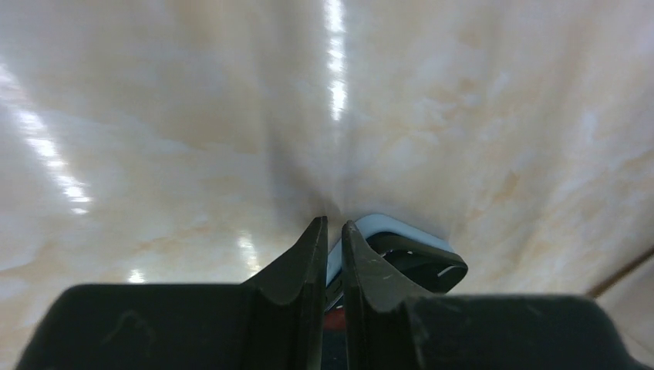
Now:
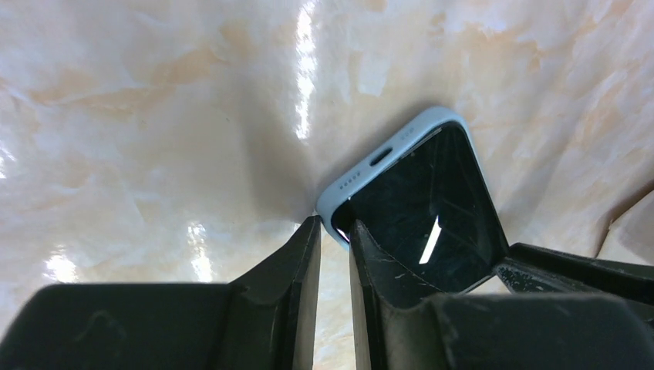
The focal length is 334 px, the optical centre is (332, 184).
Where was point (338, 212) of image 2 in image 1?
moved
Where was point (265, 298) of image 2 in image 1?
on the gripper
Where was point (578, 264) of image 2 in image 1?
moved
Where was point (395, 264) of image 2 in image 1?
on the gripper
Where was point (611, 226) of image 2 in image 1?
hidden
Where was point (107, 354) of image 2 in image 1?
on the gripper
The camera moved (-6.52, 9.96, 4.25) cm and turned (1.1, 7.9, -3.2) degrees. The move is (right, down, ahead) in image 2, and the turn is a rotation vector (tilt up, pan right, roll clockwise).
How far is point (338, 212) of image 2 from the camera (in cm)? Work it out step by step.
Same point in image 1: it moved, so can't triangulate
Estimated depth ≈ 14.4 cm
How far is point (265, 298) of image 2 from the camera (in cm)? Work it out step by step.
Same point in image 1: it moves with the camera, so can't triangulate
Estimated depth ≈ 6.5 cm
